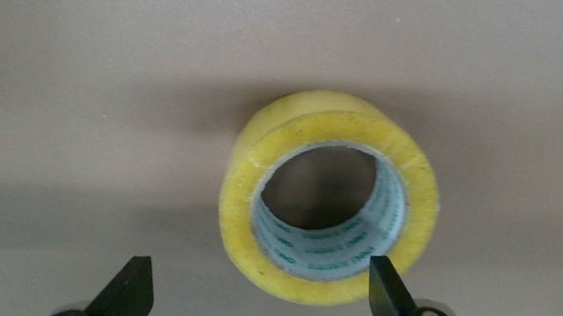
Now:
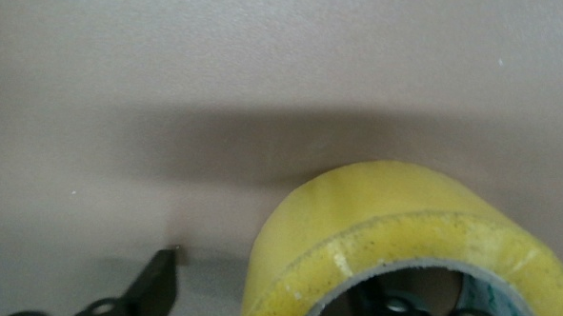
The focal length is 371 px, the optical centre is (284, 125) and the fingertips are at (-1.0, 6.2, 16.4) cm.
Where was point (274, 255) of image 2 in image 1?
[243, 146]
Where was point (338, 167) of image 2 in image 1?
[289, 95]
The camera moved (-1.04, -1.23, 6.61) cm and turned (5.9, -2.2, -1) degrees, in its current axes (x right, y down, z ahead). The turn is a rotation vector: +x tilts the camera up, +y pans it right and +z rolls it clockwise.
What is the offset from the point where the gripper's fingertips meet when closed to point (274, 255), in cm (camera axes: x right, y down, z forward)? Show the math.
In image 1: (243, 146)
Lens distortion: small
Without the rotation = (243, 146) rotated by (-5.9, 2.2, 1) degrees = (256, 184)
Disparity in y = 184 - 255 = -71 px
Pixels from centre = 184 - 125 = 59 px
Depth = (focal length × move down - pixels from centre × move ahead) / disparity = (371 × (-1.23) - 59 × 6.61) / (-71) = (-456.33 - 389.99) / (-71) = -846.32 / (-71) = 11.9 cm
Right of the camera = (x - centre x) × depth / focal length = (274 - 284) × 11.9 / 371 = -0.3 cm
Down from the camera = (y - centre y) × depth / focal length = (255 - 125) × 11.9 / 371 = 4.2 cm
Offset = (right, down, depth) - fingertips = (-0.3, 4.2, 11.9) - (-1.0, 6.2, 16.4) = (0.7, -2.0, -4.5) cm
Would closing now pinch that exact spot? no
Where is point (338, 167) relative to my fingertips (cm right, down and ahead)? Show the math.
In image 1: (289, 95)
Lens distortion: small
Without the rotation = (289, 95) rotated by (-5.9, 2.2, 1) degrees = (303, 133)
Disparity in x = 303 - 338 = -35 px
Pixels from centre = 303 - 284 = 19 px
Depth = (focal length × move right - pixels from centre × move ahead) / disparity = (371 × (-1.04) - 19 × 6.61) / (-35) = (-385.84 - 125.59) / (-35) = -511.43 / (-35) = 14.6 cm
Right of the camera = (x - centre x) × depth / focal length = (338 - 284) × 14.6 / 371 = 2.1 cm
Down from the camera = (y - centre y) × depth / focal length = (167 - 125) × 14.6 / 371 = 1.7 cm
Offset = (right, down, depth) - fingertips = (2.1, 1.7, 14.6) - (-1.0, 6.2, 16.4) = (3.1, -4.5, -1.8) cm
Would closing now pinch that exact spot? no
